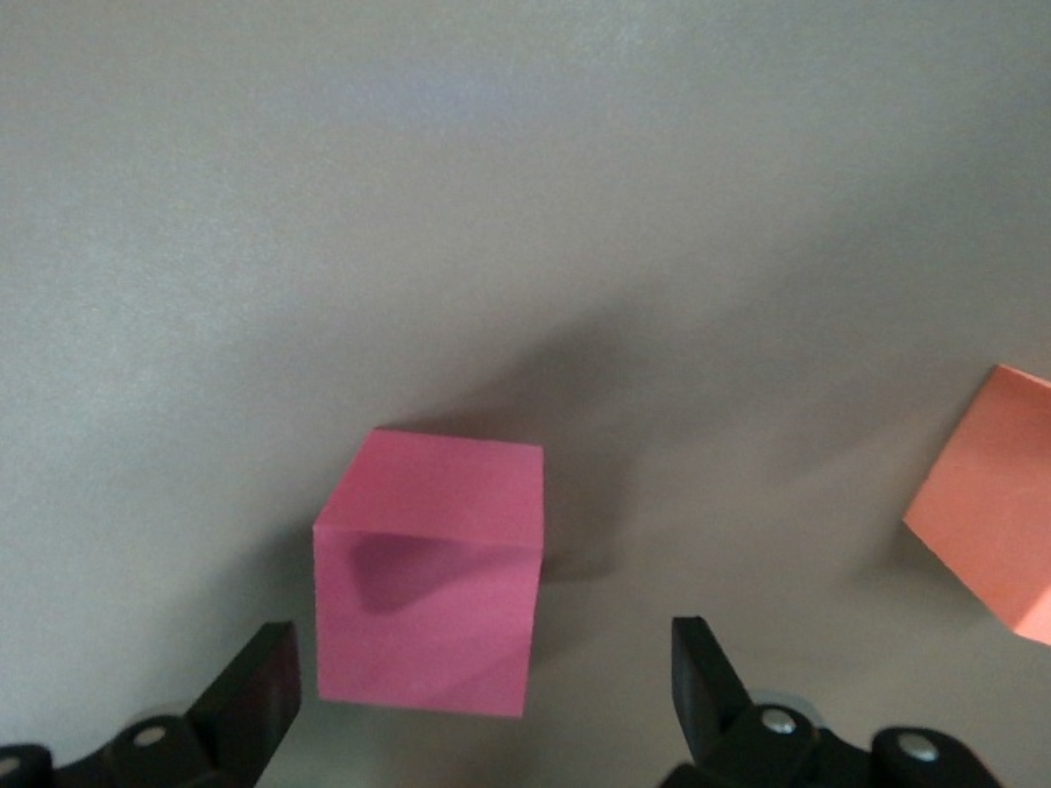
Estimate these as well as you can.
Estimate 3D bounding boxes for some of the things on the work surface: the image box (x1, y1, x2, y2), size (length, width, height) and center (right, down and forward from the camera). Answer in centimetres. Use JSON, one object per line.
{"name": "pink cube", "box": [314, 430, 544, 717], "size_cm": [5.5, 5.4, 6.7], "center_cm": [-2.5, 4.7, 19.1]}

